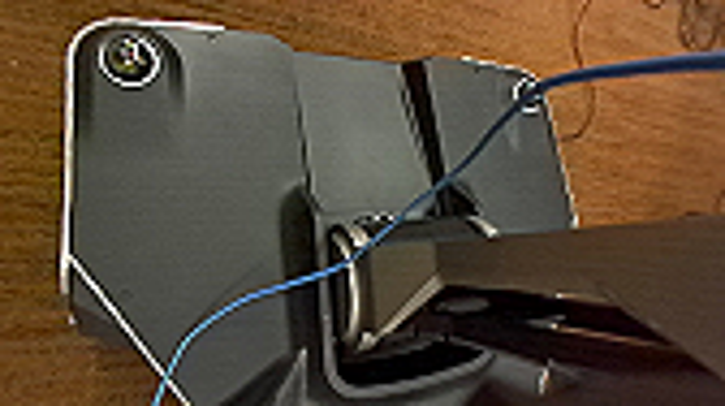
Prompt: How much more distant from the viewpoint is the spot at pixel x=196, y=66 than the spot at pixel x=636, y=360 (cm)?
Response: 23.3 cm.

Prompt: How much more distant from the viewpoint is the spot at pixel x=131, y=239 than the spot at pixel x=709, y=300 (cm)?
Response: 22.0 cm.

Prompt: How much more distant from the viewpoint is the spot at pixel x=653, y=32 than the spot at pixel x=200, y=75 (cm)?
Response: 63.5 cm.

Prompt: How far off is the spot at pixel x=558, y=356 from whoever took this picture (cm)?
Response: 22.1 cm.

